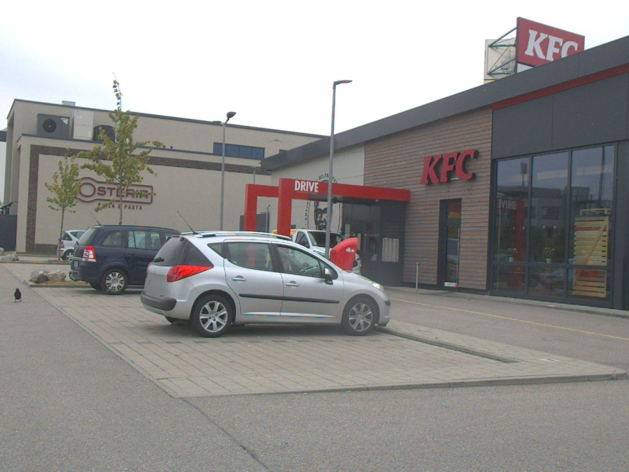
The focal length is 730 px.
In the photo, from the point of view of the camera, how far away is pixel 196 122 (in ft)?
174

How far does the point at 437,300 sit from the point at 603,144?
5.80 metres

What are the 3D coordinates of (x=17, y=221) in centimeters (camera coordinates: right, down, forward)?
(-1864, -89, 4509)

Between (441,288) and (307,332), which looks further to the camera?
(441,288)

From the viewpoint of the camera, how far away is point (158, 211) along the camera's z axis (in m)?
47.4

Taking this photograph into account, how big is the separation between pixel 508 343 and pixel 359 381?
4263 mm

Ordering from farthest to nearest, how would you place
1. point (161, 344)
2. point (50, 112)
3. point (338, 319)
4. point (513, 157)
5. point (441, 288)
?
1. point (50, 112)
2. point (441, 288)
3. point (513, 157)
4. point (338, 319)
5. point (161, 344)

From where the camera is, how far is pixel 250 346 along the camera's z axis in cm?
982

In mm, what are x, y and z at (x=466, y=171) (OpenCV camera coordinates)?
(4980, -2030, 24061)

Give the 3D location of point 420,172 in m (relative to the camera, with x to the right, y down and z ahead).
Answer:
(3.83, -2.20, 26.58)

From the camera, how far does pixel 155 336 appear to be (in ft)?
34.1

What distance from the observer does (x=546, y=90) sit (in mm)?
21024

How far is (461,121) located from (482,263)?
184 inches

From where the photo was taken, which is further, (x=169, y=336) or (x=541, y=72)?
(x=541, y=72)

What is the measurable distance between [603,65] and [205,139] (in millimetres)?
36976

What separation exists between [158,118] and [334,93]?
32176 mm

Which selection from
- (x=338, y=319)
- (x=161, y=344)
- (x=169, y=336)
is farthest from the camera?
(x=338, y=319)

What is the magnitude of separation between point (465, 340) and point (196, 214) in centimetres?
3875

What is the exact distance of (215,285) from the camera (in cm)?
1061

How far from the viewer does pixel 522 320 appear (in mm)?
15328

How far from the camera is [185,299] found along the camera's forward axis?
34.2 feet

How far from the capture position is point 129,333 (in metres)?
10.6

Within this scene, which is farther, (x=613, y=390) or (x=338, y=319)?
(x=338, y=319)
